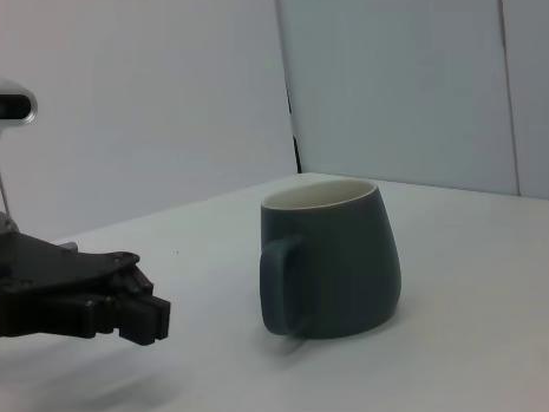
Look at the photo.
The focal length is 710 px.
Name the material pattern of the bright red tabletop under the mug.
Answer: The tabletop is white, not red.
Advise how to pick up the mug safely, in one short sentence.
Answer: Grip it firmly by the handle or around the body and keep it upright.
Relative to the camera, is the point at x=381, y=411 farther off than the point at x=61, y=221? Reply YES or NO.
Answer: NO.
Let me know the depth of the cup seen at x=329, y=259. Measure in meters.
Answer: 0.454m.
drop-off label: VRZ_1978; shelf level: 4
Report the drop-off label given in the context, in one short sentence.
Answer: The drop-off label is VRZ_1978.
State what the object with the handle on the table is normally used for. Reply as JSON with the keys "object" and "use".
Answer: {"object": "mug", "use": "holding drinks such as coffee or tea"}
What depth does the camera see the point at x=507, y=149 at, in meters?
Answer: 0.725m.
